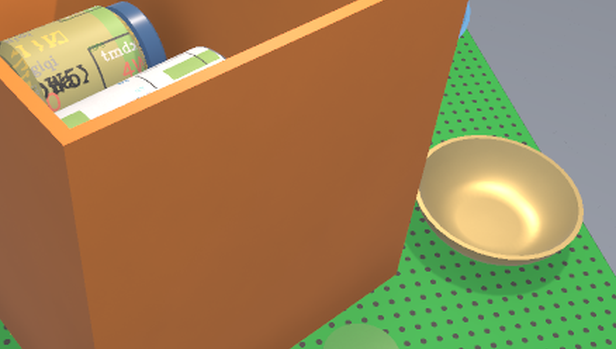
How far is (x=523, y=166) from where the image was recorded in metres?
0.571

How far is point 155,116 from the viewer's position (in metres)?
0.284

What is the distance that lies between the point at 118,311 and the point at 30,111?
3.91 inches

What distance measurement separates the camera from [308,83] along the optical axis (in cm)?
33.5

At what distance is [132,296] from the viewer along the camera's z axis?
0.339 m

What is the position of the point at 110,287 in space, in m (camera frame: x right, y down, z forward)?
(-0.075, 0.043, 0.325)

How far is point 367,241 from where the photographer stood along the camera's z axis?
463 millimetres

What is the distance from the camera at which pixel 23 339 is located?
44.9cm

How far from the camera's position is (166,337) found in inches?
14.80

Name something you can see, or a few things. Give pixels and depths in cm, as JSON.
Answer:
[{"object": "bowl", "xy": [498, 200], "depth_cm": 56.9}]

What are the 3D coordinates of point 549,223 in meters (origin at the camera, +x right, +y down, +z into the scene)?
(0.155, 0.031, 0.549)

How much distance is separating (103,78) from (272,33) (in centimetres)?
11.6

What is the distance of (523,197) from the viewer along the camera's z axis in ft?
1.864
